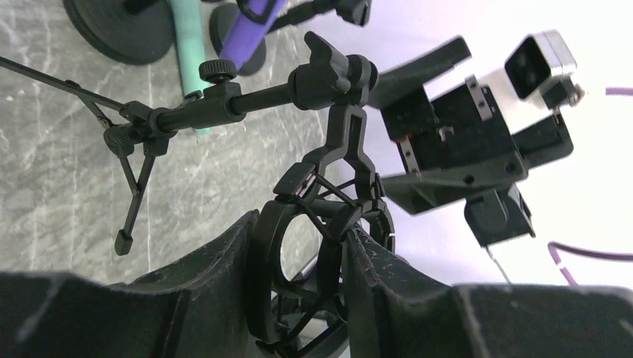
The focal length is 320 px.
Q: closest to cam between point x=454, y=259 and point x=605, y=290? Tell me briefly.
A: Of point x=454, y=259 and point x=605, y=290, the camera is closer to point x=605, y=290.
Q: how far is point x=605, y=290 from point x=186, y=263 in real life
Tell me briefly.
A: Point x=186, y=263 and point x=605, y=290 sit about 8.4 cm from each other.
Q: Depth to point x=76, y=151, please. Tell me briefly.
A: Looking through the camera, point x=76, y=151 is about 31.3 cm away.
